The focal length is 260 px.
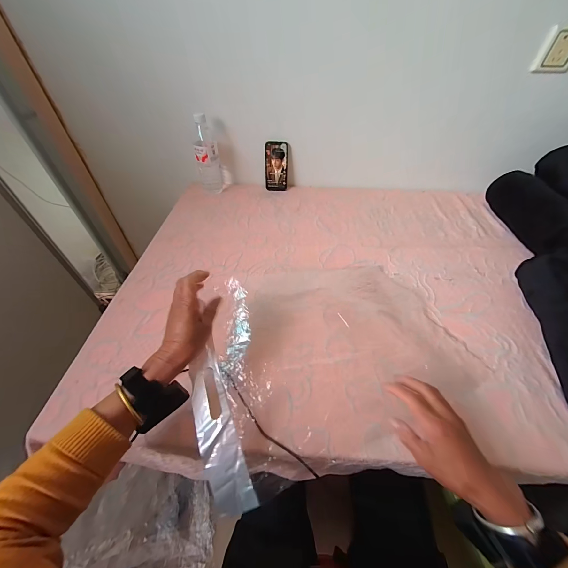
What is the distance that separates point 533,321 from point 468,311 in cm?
10.9

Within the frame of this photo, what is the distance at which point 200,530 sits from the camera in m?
0.81

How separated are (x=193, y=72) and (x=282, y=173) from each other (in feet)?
1.48

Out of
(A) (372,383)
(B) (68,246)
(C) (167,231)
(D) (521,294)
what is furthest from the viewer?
(B) (68,246)

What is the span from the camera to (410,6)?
732 mm

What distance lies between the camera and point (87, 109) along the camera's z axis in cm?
79.6

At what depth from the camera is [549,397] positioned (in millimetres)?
412

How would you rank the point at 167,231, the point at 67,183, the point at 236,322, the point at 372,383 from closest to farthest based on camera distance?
the point at 236,322 < the point at 372,383 < the point at 167,231 < the point at 67,183

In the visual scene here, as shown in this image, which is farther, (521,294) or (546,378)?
(521,294)

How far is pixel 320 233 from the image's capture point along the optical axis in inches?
27.71

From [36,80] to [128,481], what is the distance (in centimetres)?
121.4

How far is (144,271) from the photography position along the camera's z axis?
1.952 ft

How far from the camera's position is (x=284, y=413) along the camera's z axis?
0.39 metres

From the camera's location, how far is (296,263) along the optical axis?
62.8cm

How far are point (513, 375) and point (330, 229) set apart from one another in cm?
49.2

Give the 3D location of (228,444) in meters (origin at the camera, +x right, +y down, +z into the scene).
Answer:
(-0.073, 0.210, 0.335)

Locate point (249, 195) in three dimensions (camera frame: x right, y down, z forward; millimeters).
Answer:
(-112, -292, 840)

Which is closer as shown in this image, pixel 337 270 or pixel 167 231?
pixel 337 270

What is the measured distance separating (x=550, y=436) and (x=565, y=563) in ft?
0.62

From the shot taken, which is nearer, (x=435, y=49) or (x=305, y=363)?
(x=305, y=363)

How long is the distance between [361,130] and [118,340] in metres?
0.99

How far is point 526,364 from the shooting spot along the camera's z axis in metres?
0.45

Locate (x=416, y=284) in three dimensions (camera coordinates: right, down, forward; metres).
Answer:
(0.301, 0.002, 0.580)
